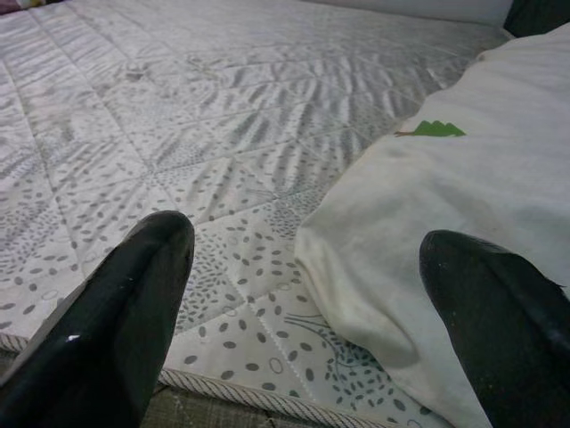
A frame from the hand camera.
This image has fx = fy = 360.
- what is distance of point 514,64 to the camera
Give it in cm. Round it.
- 35 cm or so.
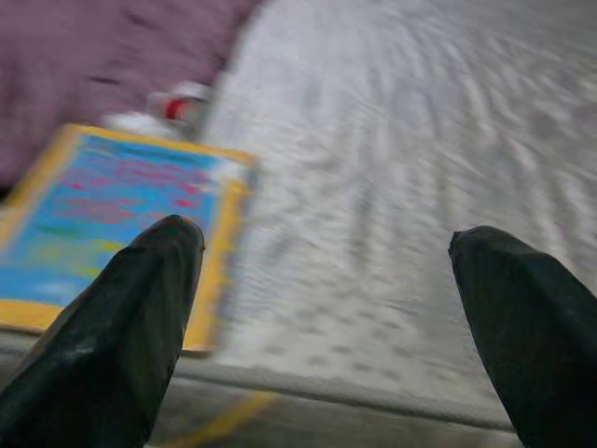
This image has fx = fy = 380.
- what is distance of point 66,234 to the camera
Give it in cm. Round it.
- 27 cm or so.
